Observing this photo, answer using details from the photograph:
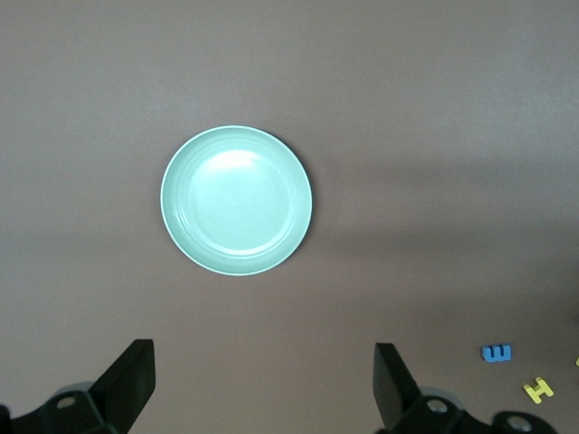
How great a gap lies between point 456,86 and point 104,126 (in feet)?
1.52

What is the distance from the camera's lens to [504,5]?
1.491ft

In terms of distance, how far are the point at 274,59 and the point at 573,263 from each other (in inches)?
19.49

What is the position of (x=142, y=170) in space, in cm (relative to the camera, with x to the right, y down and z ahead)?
(-20.2, -6.3, 51.1)

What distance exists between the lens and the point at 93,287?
1.797 feet

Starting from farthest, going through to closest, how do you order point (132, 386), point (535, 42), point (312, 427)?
point (312, 427) > point (535, 42) > point (132, 386)

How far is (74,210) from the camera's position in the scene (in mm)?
525

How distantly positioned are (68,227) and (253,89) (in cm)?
32.8

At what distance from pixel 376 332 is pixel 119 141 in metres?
0.45

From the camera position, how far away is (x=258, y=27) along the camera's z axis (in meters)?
0.47

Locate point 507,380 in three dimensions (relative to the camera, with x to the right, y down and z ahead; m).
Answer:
(0.328, 0.247, 0.555)

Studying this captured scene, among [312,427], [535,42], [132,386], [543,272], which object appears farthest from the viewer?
[312,427]

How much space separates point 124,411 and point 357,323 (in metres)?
0.46

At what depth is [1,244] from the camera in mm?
539

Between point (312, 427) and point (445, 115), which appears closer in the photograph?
point (445, 115)

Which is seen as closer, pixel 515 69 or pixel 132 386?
pixel 132 386

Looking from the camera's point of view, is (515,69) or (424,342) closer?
(515,69)

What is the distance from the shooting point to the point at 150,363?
0.476 feet

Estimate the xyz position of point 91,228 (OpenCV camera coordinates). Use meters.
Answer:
(-0.283, 0.017, 0.530)

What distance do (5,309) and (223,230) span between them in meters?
0.36

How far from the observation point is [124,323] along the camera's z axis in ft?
1.83

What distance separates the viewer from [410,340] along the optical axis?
1.795ft

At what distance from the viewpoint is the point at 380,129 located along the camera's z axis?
489 mm
